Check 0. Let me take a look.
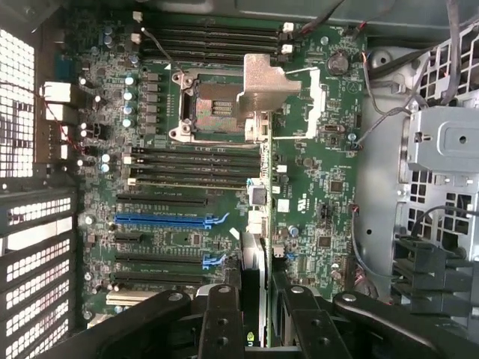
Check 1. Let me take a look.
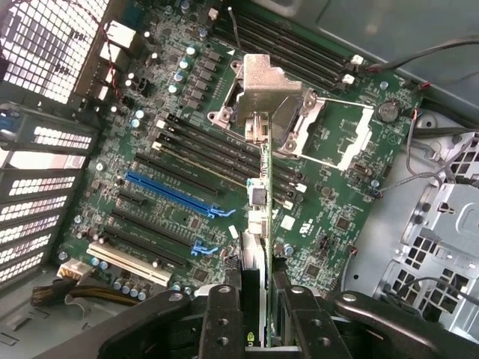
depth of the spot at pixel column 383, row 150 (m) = 0.305
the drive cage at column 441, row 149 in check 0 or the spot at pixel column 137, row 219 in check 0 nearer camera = drive cage at column 441, row 149 in check 0
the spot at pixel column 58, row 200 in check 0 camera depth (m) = 0.267
